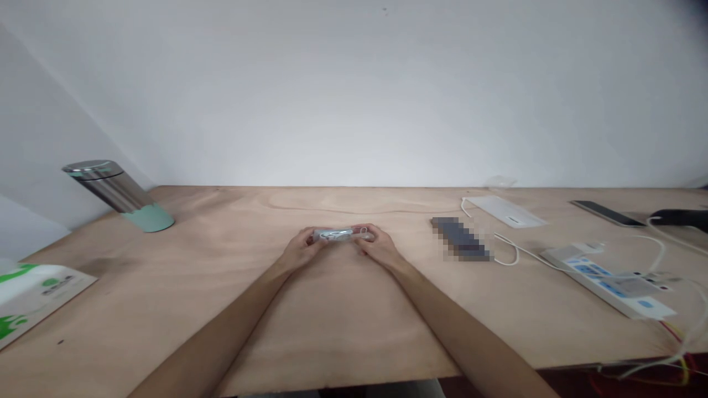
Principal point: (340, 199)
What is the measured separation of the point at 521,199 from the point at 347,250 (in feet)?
2.443

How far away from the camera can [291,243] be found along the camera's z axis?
0.353 m

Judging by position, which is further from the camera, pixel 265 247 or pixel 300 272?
pixel 265 247

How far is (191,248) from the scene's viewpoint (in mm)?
403

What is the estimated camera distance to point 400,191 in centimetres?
67.5

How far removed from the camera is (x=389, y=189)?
689 mm

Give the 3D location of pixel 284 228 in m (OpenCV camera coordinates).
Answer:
(-0.148, 0.102, 0.463)

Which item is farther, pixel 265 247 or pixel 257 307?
pixel 265 247

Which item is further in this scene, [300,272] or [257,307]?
[300,272]

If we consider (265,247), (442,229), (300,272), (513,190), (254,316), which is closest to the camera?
(254,316)

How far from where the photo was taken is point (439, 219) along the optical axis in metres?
0.519

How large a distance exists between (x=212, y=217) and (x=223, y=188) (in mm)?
202

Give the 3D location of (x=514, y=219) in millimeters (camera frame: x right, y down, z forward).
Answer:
(567, 83, 565)

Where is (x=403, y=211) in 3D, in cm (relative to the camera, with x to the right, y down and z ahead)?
(20.2, 4.9, 55.3)

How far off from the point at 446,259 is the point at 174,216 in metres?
0.731

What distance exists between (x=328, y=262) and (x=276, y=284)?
112mm

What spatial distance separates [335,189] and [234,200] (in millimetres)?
350

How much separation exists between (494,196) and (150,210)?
1.102 metres

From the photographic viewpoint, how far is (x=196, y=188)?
0.638 m

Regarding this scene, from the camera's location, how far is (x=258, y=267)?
36.3 cm

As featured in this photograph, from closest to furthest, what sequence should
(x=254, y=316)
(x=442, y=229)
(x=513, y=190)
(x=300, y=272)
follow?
(x=254, y=316), (x=300, y=272), (x=442, y=229), (x=513, y=190)

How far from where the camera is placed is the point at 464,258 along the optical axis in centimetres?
39.8

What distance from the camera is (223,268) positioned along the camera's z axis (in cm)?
36.2
